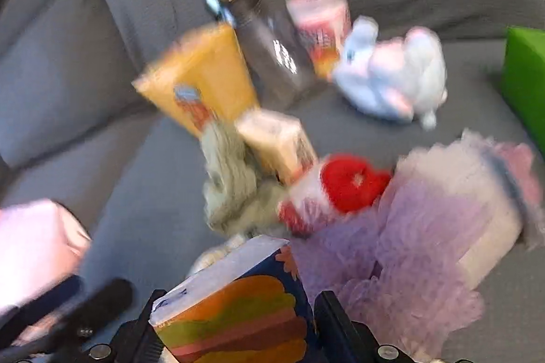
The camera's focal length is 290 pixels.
**Question:** Which direction, right or left, would a robot push the green cloth at 233,182 to get it to the red-and-white plush at 340,187?
**Answer:** right

**Question:** In image coordinates, must the purple cloth at 401,248 move up or down to reach the red-and-white plush at 340,187?
**Answer:** up

**Question:** Which direction, right or left, gets the green cloth at 233,182 over to the pale blue plush at 392,75?
**Answer:** right

**Question:** How far should the green cloth at 233,182 move left/right, up/down and forward/back, in the camera's frame, to reach where the purple cloth at 401,248 is? Measure in inches. A rough figure will do.
**Answer:** 3 to the right / 1 down / 1 back

**Question:** With respect to the image's vertical axis, is the pale blue plush at 392,75 displaced down or up from the purple cloth at 401,248?
**Answer:** up

